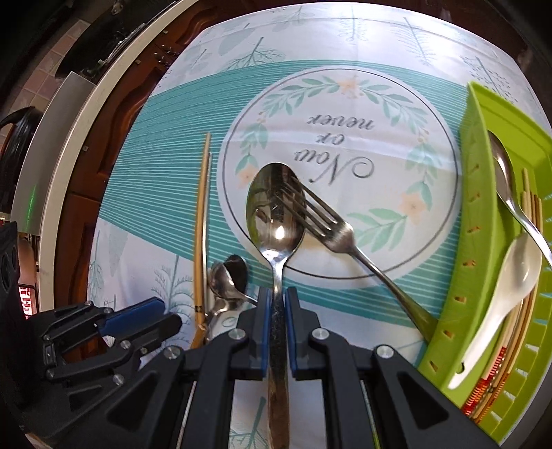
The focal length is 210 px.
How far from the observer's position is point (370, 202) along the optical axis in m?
0.13

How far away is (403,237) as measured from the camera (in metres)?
0.12

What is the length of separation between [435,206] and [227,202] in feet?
0.51

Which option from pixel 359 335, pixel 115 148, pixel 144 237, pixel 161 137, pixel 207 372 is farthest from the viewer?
pixel 115 148

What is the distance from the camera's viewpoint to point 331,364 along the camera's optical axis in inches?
2.38

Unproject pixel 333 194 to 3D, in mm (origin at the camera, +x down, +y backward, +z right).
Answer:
(-30, -138, 38)

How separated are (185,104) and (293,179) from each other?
20.7cm

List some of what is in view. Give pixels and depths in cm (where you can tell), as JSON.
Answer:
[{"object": "large steel spoon", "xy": [276, 210], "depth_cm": 12.8}, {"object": "tablecloth", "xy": [345, 144], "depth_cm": 14.0}, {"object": "white ceramic spoon", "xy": [510, 276]}, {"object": "green plastic tray", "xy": [472, 220]}, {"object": "steel fork", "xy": [345, 238], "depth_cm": 12.8}, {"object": "table", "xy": [386, 48]}]

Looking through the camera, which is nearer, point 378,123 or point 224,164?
point 378,123

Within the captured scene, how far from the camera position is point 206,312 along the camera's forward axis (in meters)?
0.15

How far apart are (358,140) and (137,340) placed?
0.679 ft

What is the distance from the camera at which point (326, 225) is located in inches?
5.17

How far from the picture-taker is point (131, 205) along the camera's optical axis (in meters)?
0.22

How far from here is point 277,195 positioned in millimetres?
128

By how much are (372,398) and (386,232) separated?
0.323 feet

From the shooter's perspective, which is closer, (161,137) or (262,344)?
(262,344)

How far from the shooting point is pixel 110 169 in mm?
339

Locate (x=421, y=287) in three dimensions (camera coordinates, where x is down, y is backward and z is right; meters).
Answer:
(0.032, -0.109, 0.092)
